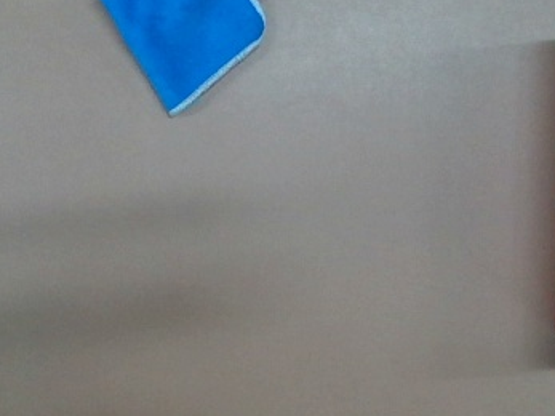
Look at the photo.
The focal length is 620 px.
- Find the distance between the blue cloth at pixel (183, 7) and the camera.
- around 57.5 centimetres
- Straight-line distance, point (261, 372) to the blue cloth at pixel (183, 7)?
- around 37.4 centimetres
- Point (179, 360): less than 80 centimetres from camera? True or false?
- true
